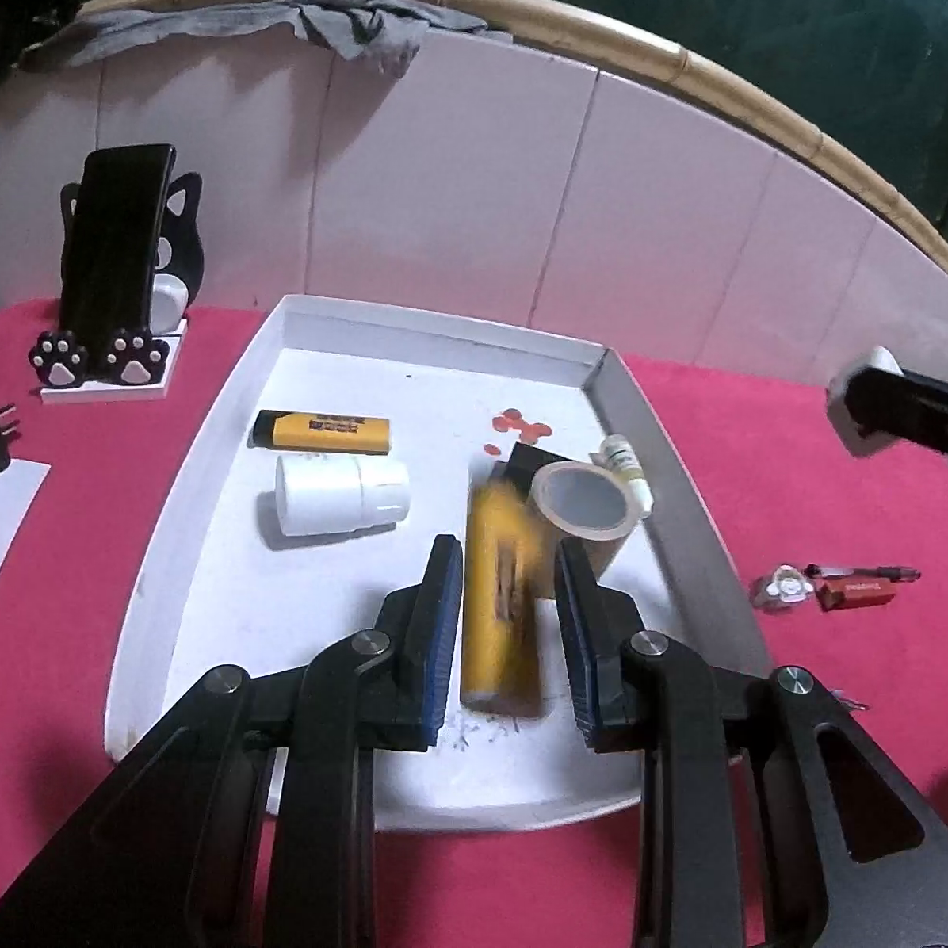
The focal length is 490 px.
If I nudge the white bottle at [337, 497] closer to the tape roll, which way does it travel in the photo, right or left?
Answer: right
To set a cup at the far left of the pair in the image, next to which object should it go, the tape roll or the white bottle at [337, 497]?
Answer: the white bottle
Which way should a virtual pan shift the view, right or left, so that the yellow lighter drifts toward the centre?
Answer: left
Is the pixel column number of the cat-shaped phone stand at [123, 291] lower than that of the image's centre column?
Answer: yes
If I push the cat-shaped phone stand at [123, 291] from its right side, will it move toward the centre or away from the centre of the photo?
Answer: away from the centre
